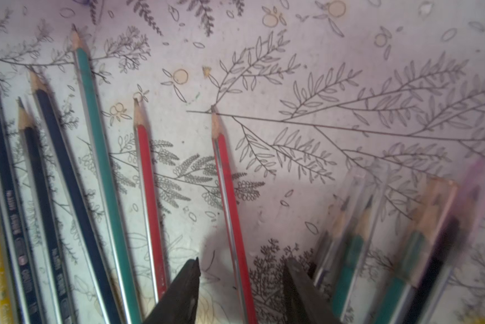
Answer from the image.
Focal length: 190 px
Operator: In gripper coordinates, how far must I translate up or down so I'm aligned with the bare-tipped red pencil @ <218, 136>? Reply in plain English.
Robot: In the tool frame, the vertical correction needed to align with the bare-tipped red pencil @ <218, 136> is 55 millimeters up.
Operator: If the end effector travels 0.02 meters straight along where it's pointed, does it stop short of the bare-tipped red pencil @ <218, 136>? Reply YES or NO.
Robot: YES
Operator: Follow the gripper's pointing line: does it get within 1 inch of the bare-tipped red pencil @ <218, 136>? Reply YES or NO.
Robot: NO
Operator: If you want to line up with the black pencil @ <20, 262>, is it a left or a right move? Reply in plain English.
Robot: Compared with the jaws, the black pencil @ <20, 262> is off to the left.
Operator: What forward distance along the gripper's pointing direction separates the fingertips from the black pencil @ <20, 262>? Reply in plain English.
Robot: The remaining forward travel before the fingers are even with the black pencil @ <20, 262> is 12 millimeters.
